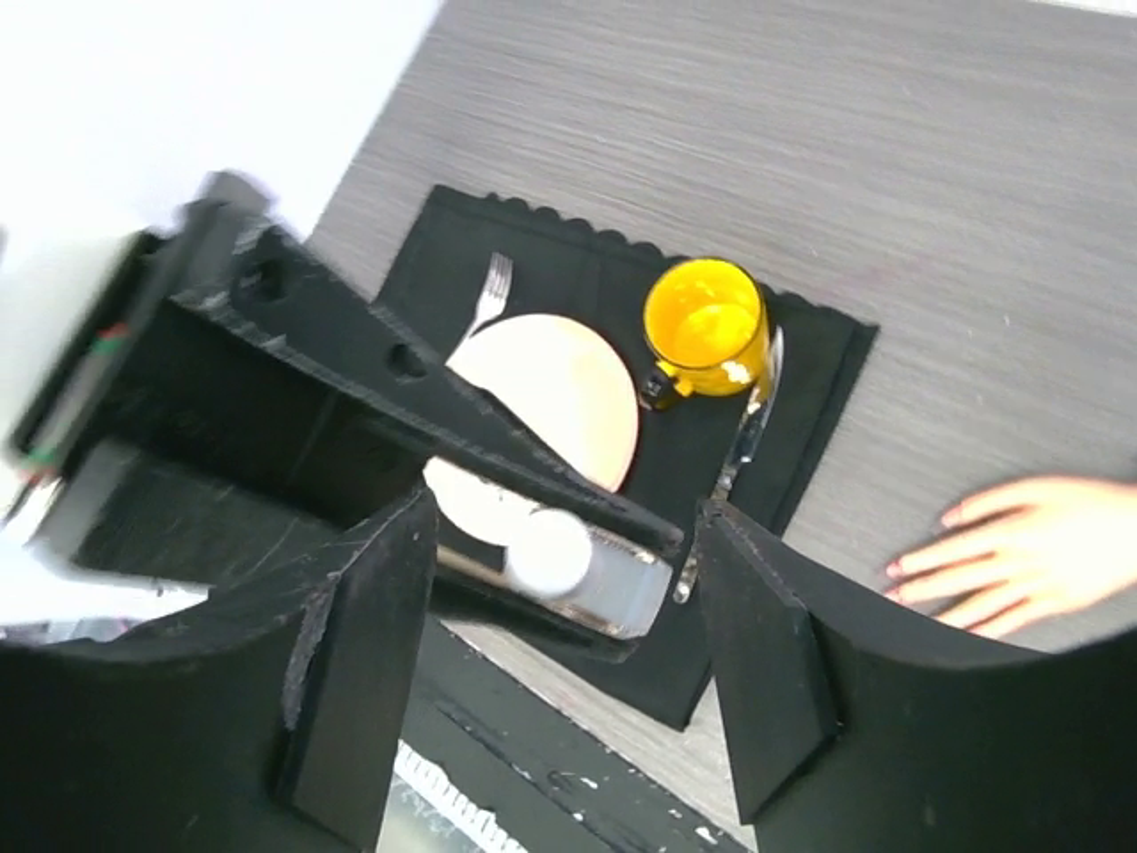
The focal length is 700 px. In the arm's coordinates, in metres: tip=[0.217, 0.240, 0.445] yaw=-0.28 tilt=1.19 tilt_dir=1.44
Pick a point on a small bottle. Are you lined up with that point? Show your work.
Small bottle: pixel (590, 576)
Where the gripper would land, going straight down: (573, 516)
Gap right in the image ≈ 0.005 m
Gap up in the image ≈ -0.013 m
Image right, in the arm's axes = (cos(yaw), sin(yaw)) = (cos(-0.28), sin(-0.28)) = (0.961, -0.276)
Image up, in the arm's axes = (-sin(yaw), cos(yaw)) = (0.276, 0.961)
Move = gap right * image right + gap up * image up = 0.005 * (0.961, -0.276) + (-0.013) * (0.276, 0.961) = (0.001, -0.014) m
Target = tip + move = (0.217, 0.240) + (0.001, -0.014) = (0.218, 0.226) m
Distance to move = sqrt(0.001^2 + (-0.014)^2) = 0.014 m
Lined up (within 0.02 m)? 0.014 < 0.02, so yes
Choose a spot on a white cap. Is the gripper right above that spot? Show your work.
White cap: pixel (551, 546)
Where the gripper would land, going straight down: (573, 516)
Gap right in the image ≈ -0.004 m
Gap up in the image ≈ -0.006 m
Image right, in the arm's axes = (cos(yaw), sin(yaw)) = (cos(-0.28), sin(-0.28)) = (0.961, -0.276)
Image up, in the arm's axes = (-sin(yaw), cos(yaw)) = (0.276, 0.961)
Move = gap right * image right + gap up * image up = -0.004 * (0.961, -0.276) + (-0.006) * (0.276, 0.961) = (-0.005, -0.005) m
Target = tip + move = (0.217, 0.240) + (-0.005, -0.005) = (0.212, 0.235) m
Distance to move = sqrt((-0.005)^2 + (-0.005)^2) = 0.007 m
Lined up (within 0.02 m)? 0.007 < 0.02, so yes
